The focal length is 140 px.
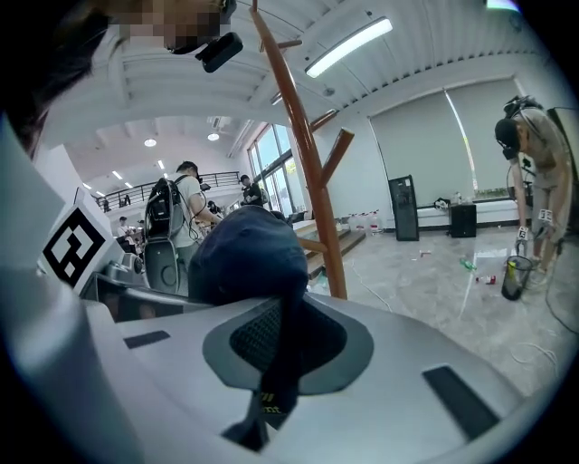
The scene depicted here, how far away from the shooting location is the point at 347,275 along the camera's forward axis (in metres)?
1.612

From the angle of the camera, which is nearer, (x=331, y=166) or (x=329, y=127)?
(x=331, y=166)

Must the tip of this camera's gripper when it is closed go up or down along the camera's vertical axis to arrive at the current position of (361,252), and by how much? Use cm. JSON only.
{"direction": "down", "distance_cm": 34.6}

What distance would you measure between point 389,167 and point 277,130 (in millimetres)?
4492

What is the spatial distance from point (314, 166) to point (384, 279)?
1.621m

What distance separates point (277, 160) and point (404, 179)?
4716 millimetres

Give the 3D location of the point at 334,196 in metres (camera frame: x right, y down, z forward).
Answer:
(1.159, -0.881, 3.520)

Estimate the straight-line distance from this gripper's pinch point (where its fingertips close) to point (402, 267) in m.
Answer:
1.914

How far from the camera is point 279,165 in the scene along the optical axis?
5.367m

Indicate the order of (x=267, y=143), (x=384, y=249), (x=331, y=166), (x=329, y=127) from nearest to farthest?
(x=331, y=166), (x=384, y=249), (x=329, y=127), (x=267, y=143)

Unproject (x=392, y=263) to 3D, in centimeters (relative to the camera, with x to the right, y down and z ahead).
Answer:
(135.1, 45.7, 155.9)

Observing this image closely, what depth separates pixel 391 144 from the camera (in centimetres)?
219.0

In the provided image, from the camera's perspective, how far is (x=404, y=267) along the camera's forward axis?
4.461ft

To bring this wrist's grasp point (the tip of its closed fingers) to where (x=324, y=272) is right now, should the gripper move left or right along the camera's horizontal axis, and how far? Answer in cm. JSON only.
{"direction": "right", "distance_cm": 45.6}

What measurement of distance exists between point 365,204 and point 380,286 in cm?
224.5

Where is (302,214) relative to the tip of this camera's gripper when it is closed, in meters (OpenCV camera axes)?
(0.387, -0.538, 4.348)

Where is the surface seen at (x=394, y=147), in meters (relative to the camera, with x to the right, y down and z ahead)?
(2.130, -1.678, 2.157)

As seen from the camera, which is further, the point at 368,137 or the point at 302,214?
the point at 302,214

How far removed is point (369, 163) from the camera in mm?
2625

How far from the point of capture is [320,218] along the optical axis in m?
0.229

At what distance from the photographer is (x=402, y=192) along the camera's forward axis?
73.91 inches

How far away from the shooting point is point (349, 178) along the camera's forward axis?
3066mm

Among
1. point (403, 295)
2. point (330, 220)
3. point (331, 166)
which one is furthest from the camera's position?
point (403, 295)

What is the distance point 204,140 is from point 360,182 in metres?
7.426

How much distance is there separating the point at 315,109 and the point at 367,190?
2.166 metres

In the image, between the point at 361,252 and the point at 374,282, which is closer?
the point at 374,282

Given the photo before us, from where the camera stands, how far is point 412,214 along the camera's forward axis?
1.846m
